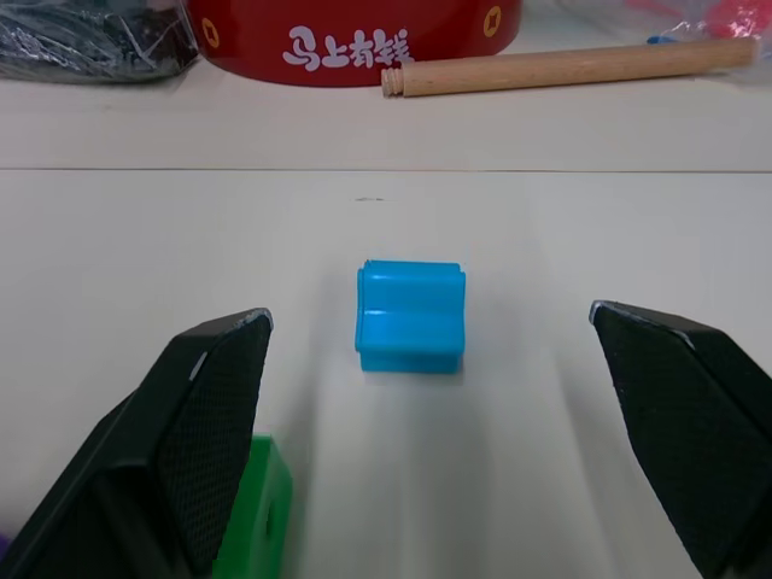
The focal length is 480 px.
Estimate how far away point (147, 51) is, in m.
0.253
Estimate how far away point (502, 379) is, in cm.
13.6
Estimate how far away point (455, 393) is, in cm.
13.3
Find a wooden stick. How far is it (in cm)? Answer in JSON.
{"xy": [567, 66], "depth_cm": 23.8}
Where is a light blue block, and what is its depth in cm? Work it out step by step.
Position in the image: (410, 315)
Opposite edges: (355, 315), (465, 318)
Apparent span = sqrt((465 - 355)^2 + (318 - 315)^2) = 110 px
Physical span ≈ 2.9 cm
Distance from the camera = focal length * physical span / apparent span = 480 * 2.9 / 110 = 12.7 cm
